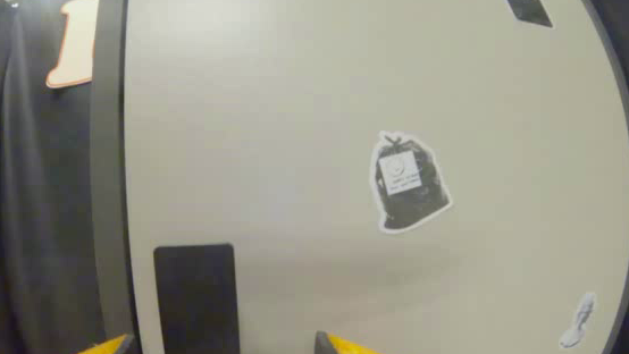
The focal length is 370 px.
1. From the camera, how far is pixel (52,92)? Report lengths in centimetres.
about 69.2 centimetres
2. Depth order question: does pixel (33,5) come after pixel (43,347) going away from the camera? Answer yes or no.
yes
3. Less than 100 centimetres between the lens and pixel (74,157)? Answer yes or no.
yes
